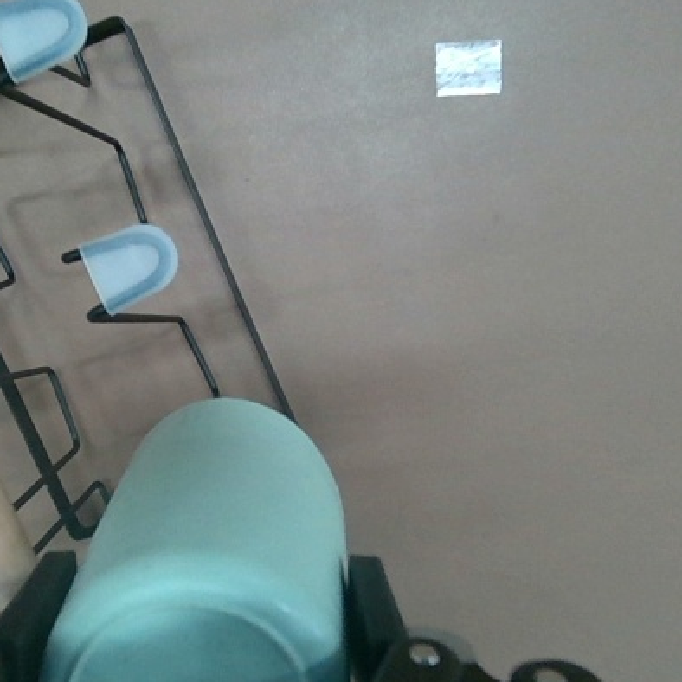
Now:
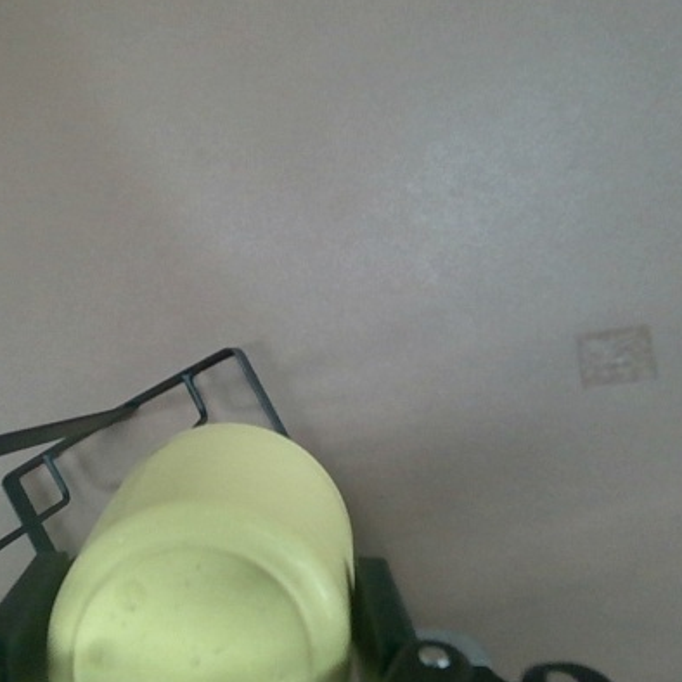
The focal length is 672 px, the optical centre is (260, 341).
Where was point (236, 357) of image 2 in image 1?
[125, 34]
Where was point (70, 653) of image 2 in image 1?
moved
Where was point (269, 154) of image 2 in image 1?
out of view
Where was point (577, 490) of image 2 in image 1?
[417, 186]
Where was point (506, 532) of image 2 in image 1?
[352, 219]
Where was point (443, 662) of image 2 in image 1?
on the gripper
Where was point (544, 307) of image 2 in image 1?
[413, 12]
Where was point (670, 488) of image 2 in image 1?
[495, 190]
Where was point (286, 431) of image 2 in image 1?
[165, 109]
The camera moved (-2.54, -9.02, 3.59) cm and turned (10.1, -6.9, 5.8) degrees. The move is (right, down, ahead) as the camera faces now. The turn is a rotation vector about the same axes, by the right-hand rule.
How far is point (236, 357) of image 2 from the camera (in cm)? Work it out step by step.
Match in image 1: (125, 34)
Lens distortion: small
With the camera's turn undone = (125, 34) rotated by (-10.1, 6.9, -5.8) degrees = (191, 182)
Parallax in y = 182 − 357 = -175 px
Pixels from centre = 182 − 341 = -159 px
Depth = (focal length × move down − pixels from centre × move ahead) ÷ parallax = (672 × (-9.02) − (-159) × 3.59) ÷ (-175) = (-6061.44 − (-570.81)) ÷ (-175) = -5490.63 ÷ (-175) = 31.4 cm
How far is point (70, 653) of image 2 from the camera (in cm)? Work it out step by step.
Match in image 1: it moved, so can't triangulate
Estimated depth ≈ 12.4 cm
